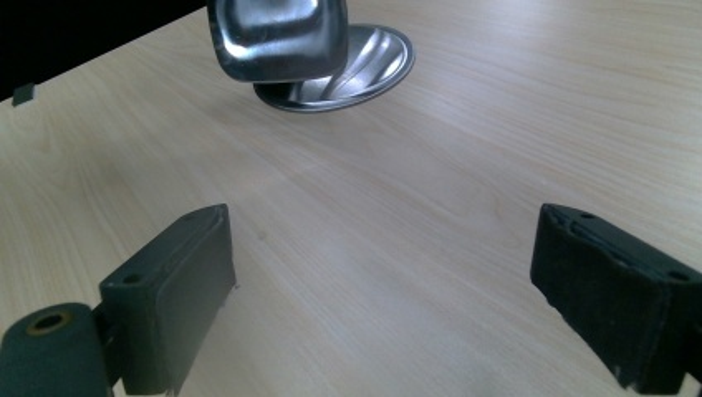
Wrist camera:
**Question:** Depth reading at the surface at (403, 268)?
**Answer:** about 17.9 centimetres

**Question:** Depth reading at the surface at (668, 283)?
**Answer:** about 6.0 centimetres

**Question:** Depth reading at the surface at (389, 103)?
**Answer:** about 27.2 centimetres

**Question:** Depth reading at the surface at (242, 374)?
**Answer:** about 15.8 centimetres

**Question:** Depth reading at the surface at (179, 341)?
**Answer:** about 6.8 centimetres

